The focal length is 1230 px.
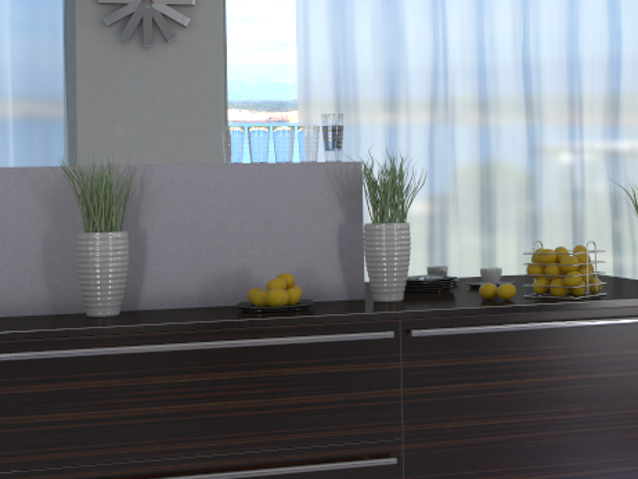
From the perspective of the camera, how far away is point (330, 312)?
3.60 meters

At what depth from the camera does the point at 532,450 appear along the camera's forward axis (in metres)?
3.63

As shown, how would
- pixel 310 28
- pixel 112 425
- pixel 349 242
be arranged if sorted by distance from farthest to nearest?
1. pixel 310 28
2. pixel 349 242
3. pixel 112 425

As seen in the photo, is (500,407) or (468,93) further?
(468,93)

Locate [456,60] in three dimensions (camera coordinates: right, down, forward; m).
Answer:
(0.80, -1.05, 7.10)

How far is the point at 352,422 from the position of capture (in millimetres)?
3531

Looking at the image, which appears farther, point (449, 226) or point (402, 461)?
point (449, 226)

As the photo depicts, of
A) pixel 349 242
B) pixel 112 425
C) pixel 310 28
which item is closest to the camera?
pixel 112 425

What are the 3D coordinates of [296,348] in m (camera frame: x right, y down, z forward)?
(-0.06, 0.30, 3.50)

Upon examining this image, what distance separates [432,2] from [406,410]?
3.95 m

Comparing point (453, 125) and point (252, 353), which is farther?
point (453, 125)

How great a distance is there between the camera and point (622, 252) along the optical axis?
24.0 feet

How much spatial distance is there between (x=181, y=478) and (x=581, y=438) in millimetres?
1172

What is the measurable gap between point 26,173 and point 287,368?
1019mm

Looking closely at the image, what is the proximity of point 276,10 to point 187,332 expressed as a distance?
398 cm

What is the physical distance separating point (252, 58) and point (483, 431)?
3925 millimetres

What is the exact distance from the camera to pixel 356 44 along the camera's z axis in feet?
23.0

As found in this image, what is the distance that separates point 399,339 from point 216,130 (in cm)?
344

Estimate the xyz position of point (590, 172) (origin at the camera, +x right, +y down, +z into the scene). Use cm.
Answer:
(163, -40, 727)

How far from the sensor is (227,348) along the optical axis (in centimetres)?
346

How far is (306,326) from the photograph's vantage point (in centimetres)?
350

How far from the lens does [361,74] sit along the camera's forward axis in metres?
7.01

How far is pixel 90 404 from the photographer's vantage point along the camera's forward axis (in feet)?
11.2
